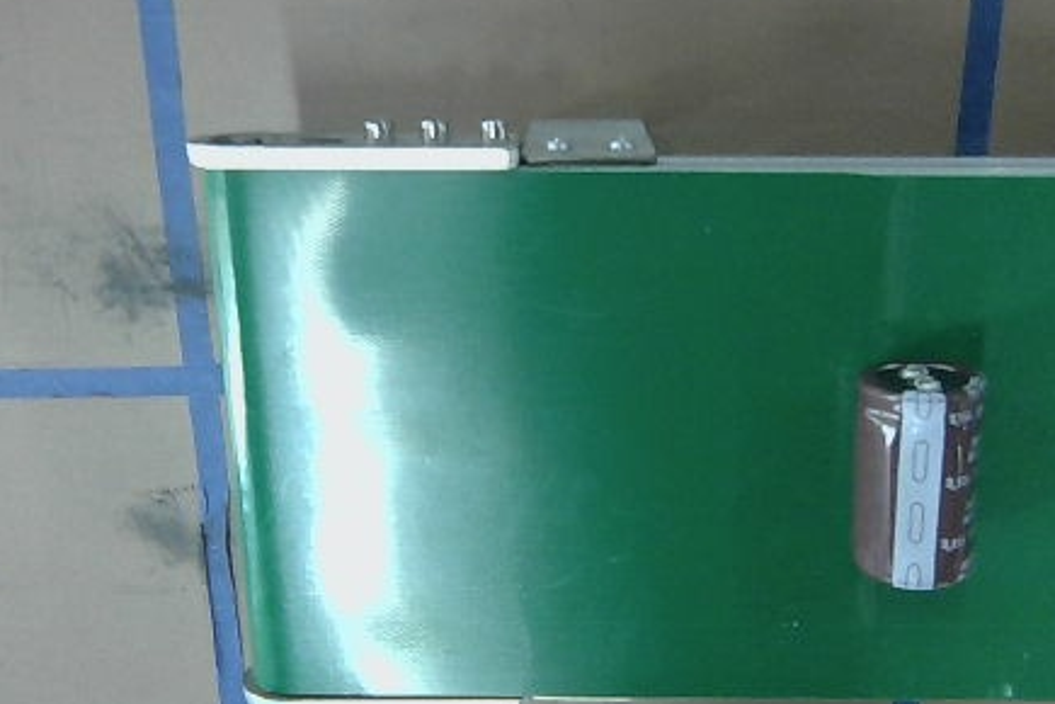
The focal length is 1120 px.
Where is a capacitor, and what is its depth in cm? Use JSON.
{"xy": [922, 409], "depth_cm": 27.5}
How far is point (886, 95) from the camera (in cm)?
33.5
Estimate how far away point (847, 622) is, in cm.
31.5
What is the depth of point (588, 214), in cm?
28.1
